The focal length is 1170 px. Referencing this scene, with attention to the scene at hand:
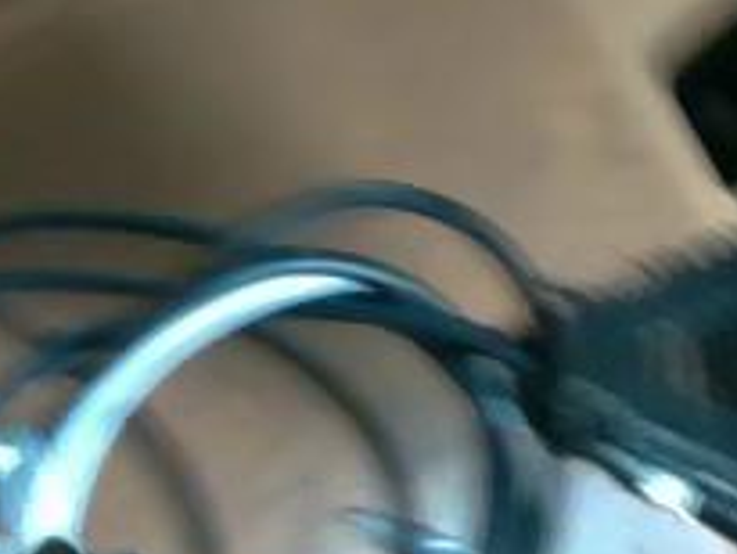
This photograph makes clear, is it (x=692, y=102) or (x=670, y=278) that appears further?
(x=692, y=102)

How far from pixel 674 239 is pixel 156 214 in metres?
0.509

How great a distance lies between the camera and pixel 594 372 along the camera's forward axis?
0.186 meters

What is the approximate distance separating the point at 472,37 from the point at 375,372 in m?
0.280

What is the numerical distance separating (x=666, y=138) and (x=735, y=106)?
0.645m

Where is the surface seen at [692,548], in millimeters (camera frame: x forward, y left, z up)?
(648, -183, -153)

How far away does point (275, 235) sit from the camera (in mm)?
466

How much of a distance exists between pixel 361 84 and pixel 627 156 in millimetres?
319

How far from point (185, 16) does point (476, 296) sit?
7.74 inches

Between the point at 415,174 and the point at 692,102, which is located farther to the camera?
the point at 415,174

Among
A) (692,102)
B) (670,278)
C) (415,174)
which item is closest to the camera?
(670,278)

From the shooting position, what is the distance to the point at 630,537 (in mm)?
599

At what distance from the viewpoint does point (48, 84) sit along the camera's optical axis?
40.6 centimetres

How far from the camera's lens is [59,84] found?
0.409 metres

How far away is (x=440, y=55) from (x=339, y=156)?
14.8 cm

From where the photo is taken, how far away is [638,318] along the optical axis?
0.192 meters

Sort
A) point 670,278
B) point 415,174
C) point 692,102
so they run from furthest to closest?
point 415,174
point 692,102
point 670,278

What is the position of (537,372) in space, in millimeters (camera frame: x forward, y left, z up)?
(188, -28, -15)

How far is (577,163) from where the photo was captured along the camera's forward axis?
2.443ft

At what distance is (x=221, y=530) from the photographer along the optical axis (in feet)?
1.277

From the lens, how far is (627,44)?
0.852 meters

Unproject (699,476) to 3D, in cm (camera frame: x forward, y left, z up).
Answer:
(18.8, -5.5, -3.3)
